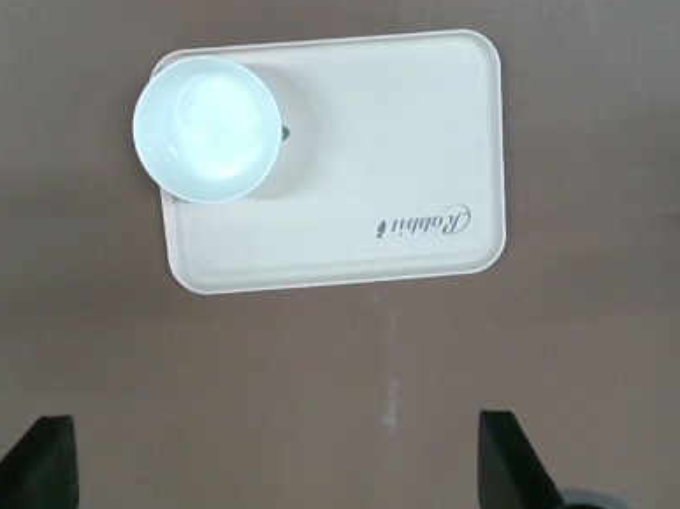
Ignoring sideways offset, the white bowl @ (206, 127) is ahead of the fingertips along the gripper's pointing direction by 427 mm.
Pointing the fingers straight at the white bowl @ (206, 127) calls for a shift of 91 mm left and 61 mm up.
